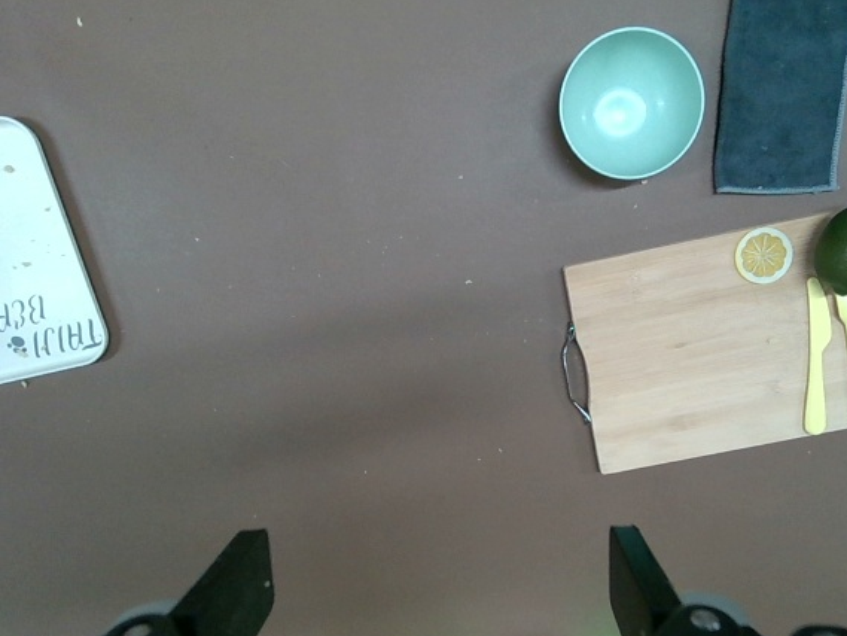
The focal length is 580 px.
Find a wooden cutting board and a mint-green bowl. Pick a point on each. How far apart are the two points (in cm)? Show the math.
Wooden cutting board: at (692, 350), depth ≈ 61.2 cm
Mint-green bowl: at (633, 87), depth ≈ 56.1 cm
Offset in the image plane ≈ 27.1 cm
Depth offset = 61.2 - 56.1 = 5.1 cm
Total distance = √(offset in the image plane² + depth offset²) = √(27.1² + 5.1²) = 27.6 cm
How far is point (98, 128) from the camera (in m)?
0.586
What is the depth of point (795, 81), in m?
0.563
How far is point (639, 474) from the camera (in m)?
0.647
